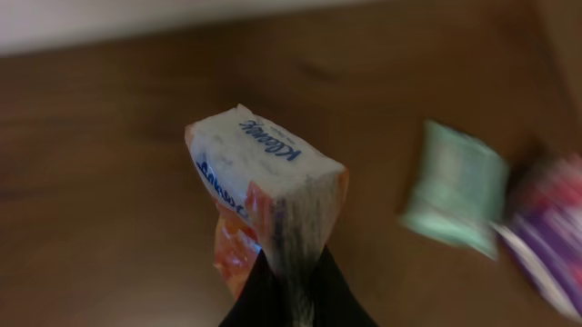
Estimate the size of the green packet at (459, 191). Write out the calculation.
Physical span ≈ 12.8 cm
Endpoints: (448, 242), (472, 137)
Span in pixels = √((472 - 448)² + (242 - 137)²) = 108 px
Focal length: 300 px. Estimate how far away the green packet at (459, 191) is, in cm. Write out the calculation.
Distance = focal length × physical span / span in pixels = 300 × 12.8 / 108 = 35.6 cm
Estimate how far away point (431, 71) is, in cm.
36.4
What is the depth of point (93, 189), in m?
0.252
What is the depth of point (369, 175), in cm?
32.3
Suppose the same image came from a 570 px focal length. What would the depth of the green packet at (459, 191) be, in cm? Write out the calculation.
Distance = focal length × physical span / span in pixels = 570 × 12.8 / 108 = 67.6 cm
